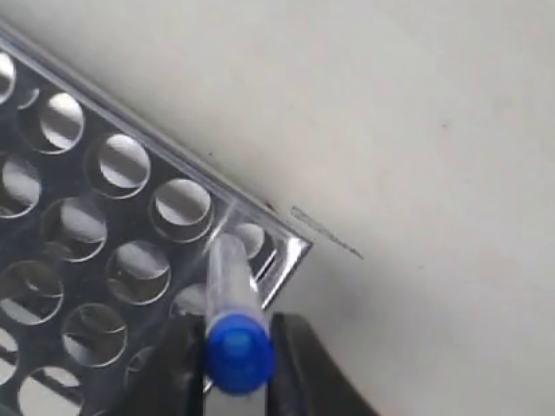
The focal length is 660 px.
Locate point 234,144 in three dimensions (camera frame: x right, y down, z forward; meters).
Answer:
(-0.020, -0.030, 0.306)

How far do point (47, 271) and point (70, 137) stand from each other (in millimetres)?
46

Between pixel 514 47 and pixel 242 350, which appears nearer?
pixel 242 350

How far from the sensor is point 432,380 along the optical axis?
1.079ft

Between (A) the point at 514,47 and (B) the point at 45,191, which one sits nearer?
(B) the point at 45,191

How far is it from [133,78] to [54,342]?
0.13m

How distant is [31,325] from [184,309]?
51mm

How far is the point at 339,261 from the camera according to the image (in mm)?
318

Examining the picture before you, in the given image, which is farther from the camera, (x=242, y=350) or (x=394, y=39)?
(x=394, y=39)

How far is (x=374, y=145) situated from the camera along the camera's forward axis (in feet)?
1.03

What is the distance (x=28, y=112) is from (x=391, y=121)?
16.8 centimetres

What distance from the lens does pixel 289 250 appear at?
0.738 feet

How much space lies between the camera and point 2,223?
0.21m

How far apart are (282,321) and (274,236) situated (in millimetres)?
109

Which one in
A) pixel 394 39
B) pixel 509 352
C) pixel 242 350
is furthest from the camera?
pixel 509 352

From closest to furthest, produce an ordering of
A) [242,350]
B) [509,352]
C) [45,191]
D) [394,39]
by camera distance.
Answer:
[242,350] < [45,191] < [394,39] < [509,352]

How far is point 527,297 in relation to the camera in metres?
0.33

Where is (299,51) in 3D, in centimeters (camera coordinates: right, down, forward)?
(1.0, -7.2, 30.4)

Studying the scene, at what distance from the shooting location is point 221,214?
8.74 inches

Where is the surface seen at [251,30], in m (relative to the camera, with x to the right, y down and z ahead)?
(-0.012, -0.081, 0.301)

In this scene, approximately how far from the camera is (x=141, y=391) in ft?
0.29

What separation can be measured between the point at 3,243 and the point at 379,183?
17.2cm

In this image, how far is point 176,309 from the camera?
0.23m
